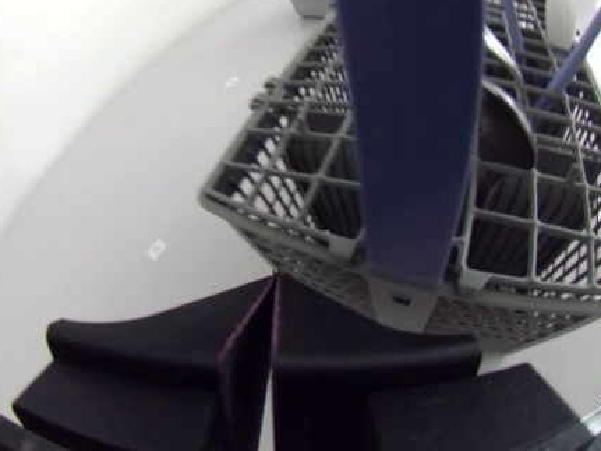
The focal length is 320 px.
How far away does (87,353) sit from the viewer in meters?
0.036

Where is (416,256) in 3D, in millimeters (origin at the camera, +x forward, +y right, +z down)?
(74, 29, 8)

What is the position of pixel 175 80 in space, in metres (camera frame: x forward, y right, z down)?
(0.428, -0.196, -0.224)

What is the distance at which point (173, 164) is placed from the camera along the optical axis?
314mm

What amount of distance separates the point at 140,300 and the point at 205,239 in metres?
0.079

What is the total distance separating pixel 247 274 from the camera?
0.737 ft

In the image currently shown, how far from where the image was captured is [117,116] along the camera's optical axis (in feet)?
1.408

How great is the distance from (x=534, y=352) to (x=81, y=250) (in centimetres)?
41.7

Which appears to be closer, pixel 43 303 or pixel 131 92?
pixel 43 303

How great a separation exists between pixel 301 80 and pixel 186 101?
30.9 centimetres

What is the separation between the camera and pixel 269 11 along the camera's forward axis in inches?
18.61

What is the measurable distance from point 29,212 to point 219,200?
1.656 feet

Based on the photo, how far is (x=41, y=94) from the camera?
0.369 metres

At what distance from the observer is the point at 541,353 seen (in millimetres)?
138

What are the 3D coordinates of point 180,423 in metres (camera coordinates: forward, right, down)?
(0.034, -0.016, 0.027)

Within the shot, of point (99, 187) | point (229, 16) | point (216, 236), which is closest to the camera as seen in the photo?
point (216, 236)

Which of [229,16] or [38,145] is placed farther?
[229,16]

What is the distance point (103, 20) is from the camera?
1.284 ft

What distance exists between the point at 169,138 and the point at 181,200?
0.109 meters

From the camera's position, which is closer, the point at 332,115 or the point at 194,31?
the point at 332,115

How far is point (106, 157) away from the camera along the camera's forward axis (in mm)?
375

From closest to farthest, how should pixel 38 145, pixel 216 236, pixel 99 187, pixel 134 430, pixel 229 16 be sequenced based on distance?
1. pixel 134 430
2. pixel 216 236
3. pixel 99 187
4. pixel 38 145
5. pixel 229 16

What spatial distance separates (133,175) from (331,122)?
30.0cm
